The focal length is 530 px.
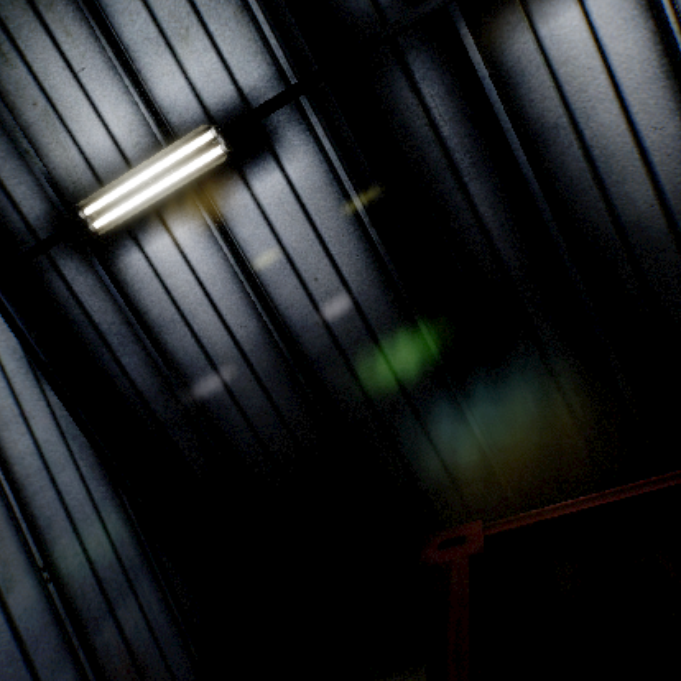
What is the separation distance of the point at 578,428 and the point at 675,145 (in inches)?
115

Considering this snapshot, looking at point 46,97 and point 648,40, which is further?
point 46,97

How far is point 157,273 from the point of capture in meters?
5.67

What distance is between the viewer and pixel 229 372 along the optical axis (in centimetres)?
608

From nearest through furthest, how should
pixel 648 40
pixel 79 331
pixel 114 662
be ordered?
pixel 648 40 < pixel 114 662 < pixel 79 331

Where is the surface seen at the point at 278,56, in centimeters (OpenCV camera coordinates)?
(-58, -269, 465)

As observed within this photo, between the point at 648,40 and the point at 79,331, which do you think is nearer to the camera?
the point at 648,40

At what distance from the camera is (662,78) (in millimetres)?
4490

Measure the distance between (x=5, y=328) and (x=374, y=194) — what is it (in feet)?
13.6

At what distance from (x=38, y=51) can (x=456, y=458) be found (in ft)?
20.4

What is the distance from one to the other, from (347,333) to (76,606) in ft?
12.2

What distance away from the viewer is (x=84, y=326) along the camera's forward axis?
6.03m

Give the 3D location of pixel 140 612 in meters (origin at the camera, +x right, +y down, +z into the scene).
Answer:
(-2.16, 2.86, 5.84)

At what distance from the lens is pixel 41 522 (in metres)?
5.08

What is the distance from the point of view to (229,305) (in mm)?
5738

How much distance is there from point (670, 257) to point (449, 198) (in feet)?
6.82

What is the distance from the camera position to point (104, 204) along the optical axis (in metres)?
4.93

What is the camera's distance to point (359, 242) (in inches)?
209

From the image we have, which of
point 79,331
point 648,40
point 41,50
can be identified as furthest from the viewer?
point 79,331

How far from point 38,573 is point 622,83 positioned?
6.79 meters

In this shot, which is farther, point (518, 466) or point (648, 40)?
point (518, 466)

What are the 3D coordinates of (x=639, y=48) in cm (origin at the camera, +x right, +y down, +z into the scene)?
(251, -249, 441)

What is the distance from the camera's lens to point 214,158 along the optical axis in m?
4.72
